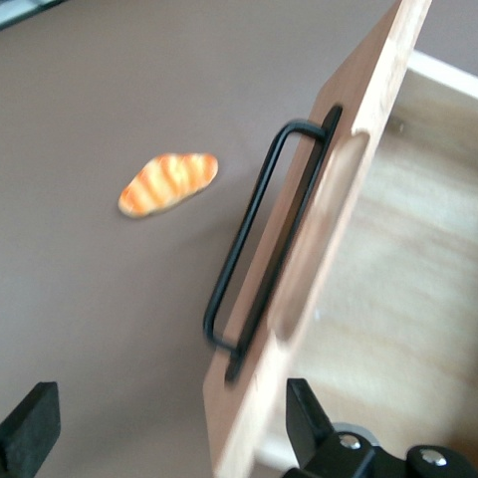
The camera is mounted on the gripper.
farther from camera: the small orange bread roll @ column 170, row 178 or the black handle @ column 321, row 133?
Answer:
The small orange bread roll, it's more distant.
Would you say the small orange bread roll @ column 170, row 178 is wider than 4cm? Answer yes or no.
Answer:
yes
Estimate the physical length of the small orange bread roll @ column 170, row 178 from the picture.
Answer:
0.131m, roughly.
